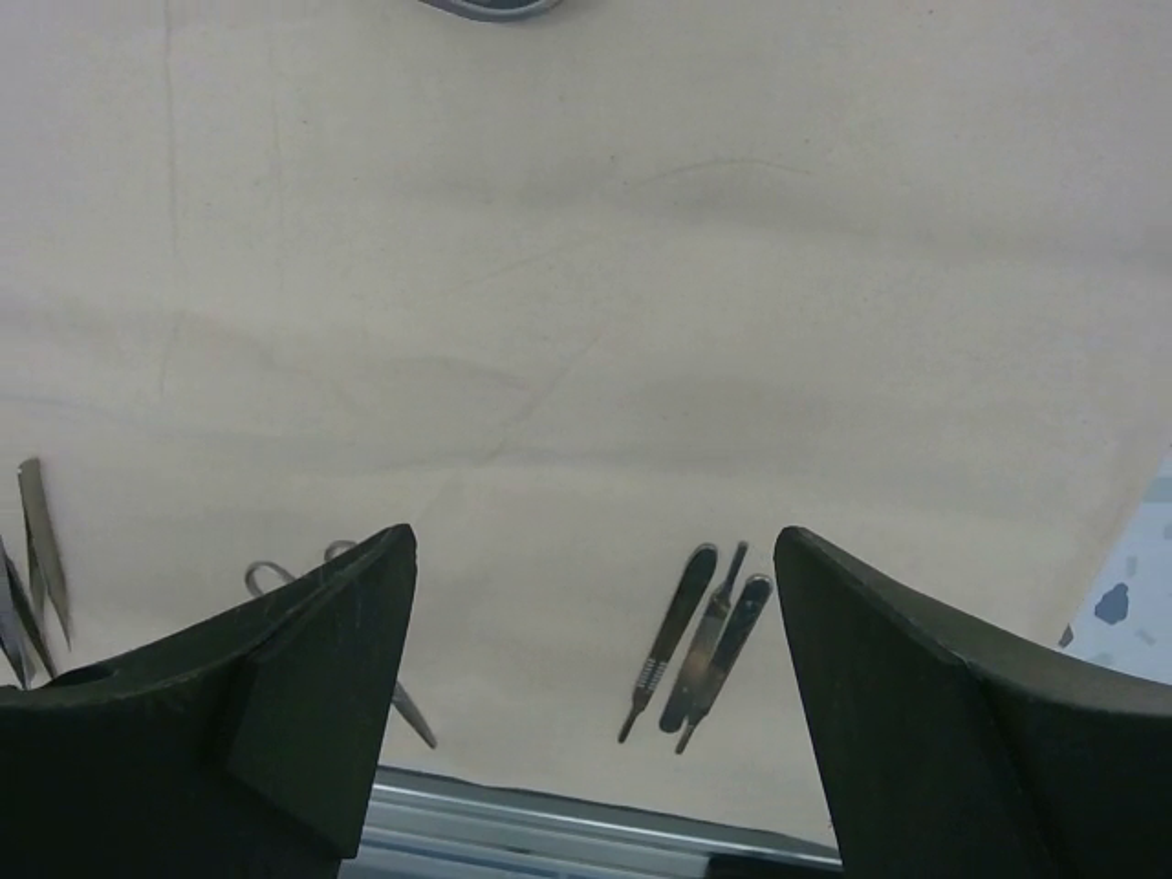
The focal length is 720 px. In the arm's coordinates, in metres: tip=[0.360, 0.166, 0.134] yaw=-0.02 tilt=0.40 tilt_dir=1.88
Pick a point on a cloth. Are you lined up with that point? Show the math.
Cloth: at (599, 288)
Where the gripper would land: (643, 339)
Offset right in the picture ≈ -0.015 m
Offset up in the picture ≈ 0.019 m
Picture right, in the arm's axes = (cos(yaw), sin(yaw)) = (cos(-0.02), sin(-0.02)) = (1.000, -0.020)
Picture up, in the arm's axes = (-sin(yaw), cos(yaw)) = (0.020, 1.000)
Move = offset right · picture right + offset up · picture up = -0.015 · (1.000, -0.020) + 0.019 · (0.020, 1.000) = (-0.015, 0.019) m
New position = tip + move = (0.360, 0.166) + (-0.015, 0.019) = (0.345, 0.185) m
Distance to move = √((-0.015)² + 0.019²) = 0.024 m
Lined up (within 0.02 m)? 0.024 ≥ 0.02, so no
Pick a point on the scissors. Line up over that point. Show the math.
Scissors: at (425, 731)
Where the gripper would land: (643, 339)
Offset right in the picture ≈ -0.111 m
Offset up in the picture ≈ -0.230 m
Picture right, in the arm's axes = (cos(yaw), sin(yaw)) = (cos(-0.02), sin(-0.02)) = (1.000, -0.020)
Picture up, in the arm's axes = (-sin(yaw), cos(yaw)) = (0.020, 1.000)
Move = offset right · picture right + offset up · picture up = -0.111 · (1.000, -0.020) + (-0.230) · (0.020, 1.000) = (-0.116, -0.228) m
New position = tip + move = (0.360, 0.166) + (-0.116, -0.228) = (0.244, -0.062) m
Distance to move = √((-0.116)² + (-0.228)²) = 0.256 m
Already lined up (within 0.02 m)? 0.256 ≥ 0.02, so no
